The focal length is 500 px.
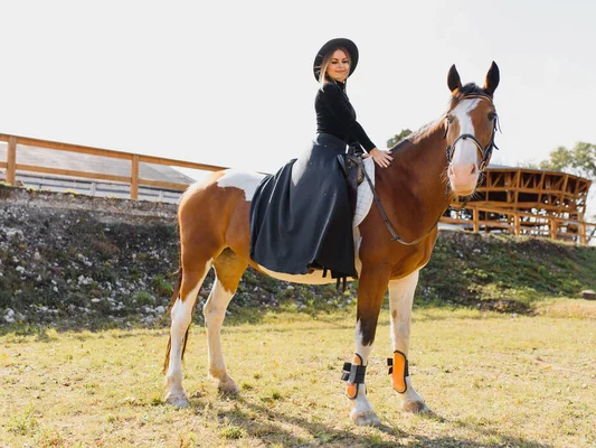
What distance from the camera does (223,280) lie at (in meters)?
5.24

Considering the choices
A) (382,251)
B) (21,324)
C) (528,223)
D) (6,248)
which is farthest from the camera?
(528,223)

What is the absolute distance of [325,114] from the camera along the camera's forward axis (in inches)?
175

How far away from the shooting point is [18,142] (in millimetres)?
12003

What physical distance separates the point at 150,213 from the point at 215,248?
8.68 metres

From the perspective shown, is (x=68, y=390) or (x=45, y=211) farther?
(x=45, y=211)

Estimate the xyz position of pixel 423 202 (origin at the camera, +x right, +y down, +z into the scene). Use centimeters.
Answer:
(102, -18, 407)

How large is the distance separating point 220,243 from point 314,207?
4.32 ft

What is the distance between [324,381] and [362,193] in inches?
92.0

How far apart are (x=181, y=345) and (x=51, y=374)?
5.69 ft

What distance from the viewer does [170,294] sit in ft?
36.0

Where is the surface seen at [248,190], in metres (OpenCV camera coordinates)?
(-0.47, -0.32, 4.88)

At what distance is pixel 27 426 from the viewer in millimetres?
3696

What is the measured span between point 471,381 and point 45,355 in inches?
206

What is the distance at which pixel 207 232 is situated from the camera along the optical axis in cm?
500

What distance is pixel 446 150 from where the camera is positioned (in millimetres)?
3841

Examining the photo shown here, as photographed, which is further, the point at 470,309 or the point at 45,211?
the point at 470,309

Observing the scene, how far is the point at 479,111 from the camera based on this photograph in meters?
3.67

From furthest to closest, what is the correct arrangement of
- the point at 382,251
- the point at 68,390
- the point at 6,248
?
the point at 6,248
the point at 68,390
the point at 382,251

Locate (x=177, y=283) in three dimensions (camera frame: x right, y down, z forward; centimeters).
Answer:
(-127, 63, 532)

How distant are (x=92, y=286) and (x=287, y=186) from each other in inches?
287

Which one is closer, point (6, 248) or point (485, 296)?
point (6, 248)

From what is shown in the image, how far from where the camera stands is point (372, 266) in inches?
157
